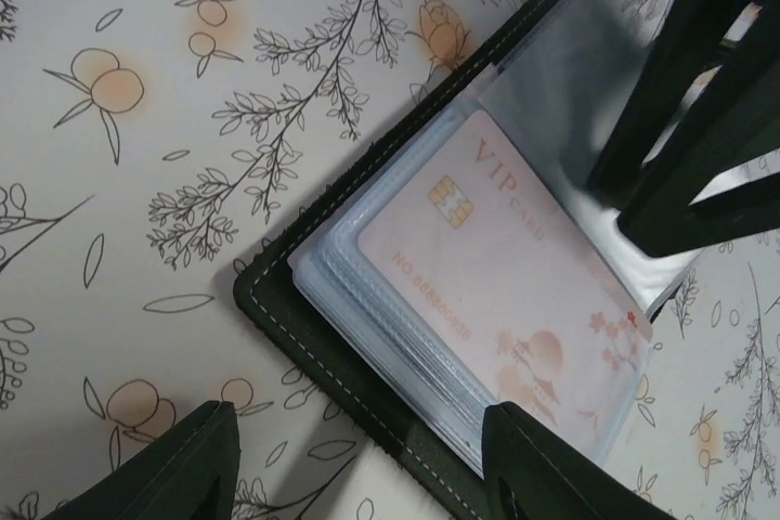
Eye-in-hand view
Left or right of the claw is the card at pixel (473, 244)?
Right.
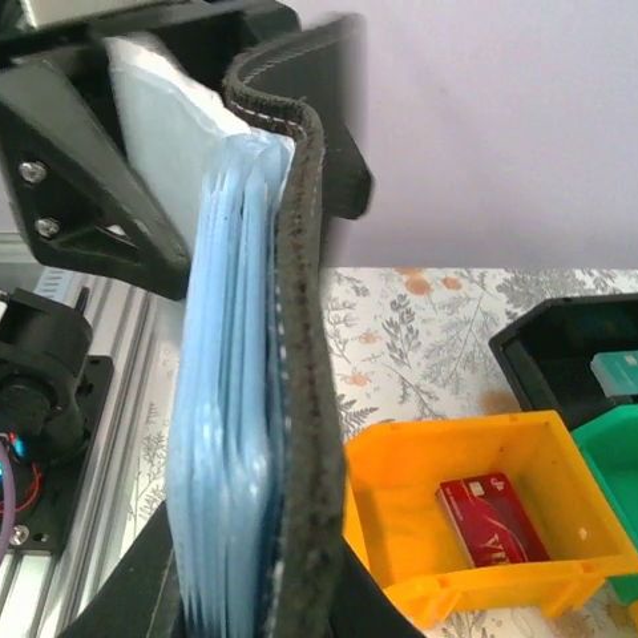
Left or right of the claw is the red card at pixel (480, 501)?
Right.
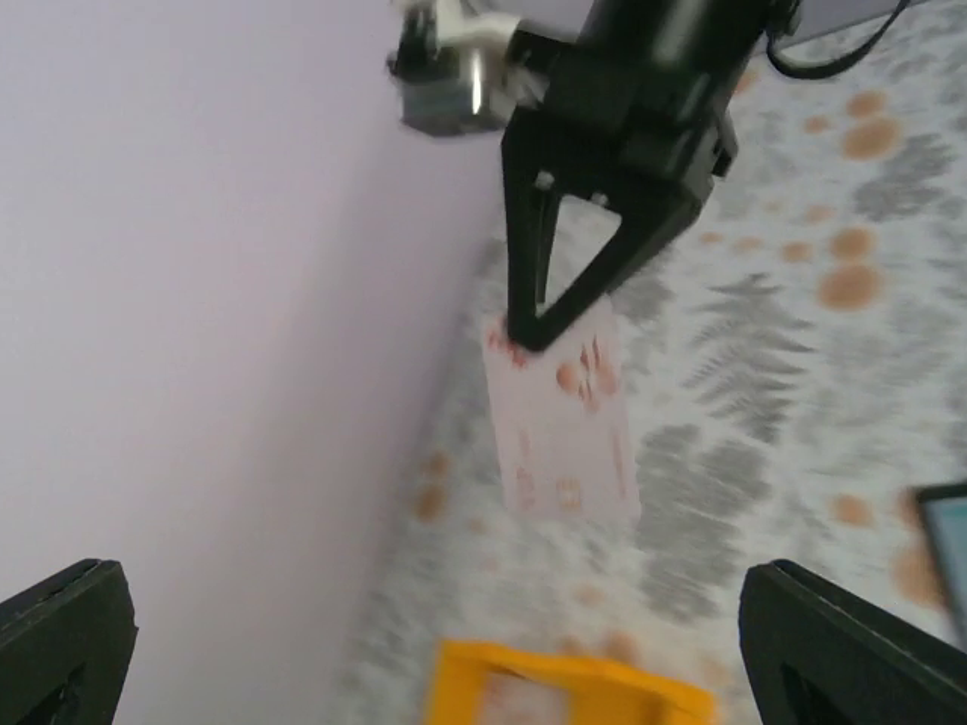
Left or right of the claw is the thin pale credit card at pixel (558, 407)?
Right.
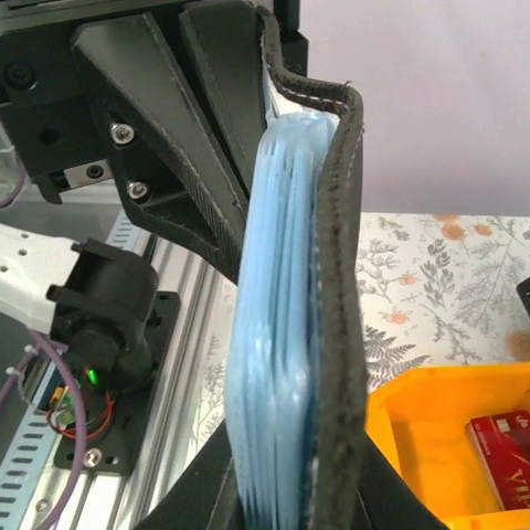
Left or right of the claw is the red card at pixel (516, 458)?
Right.
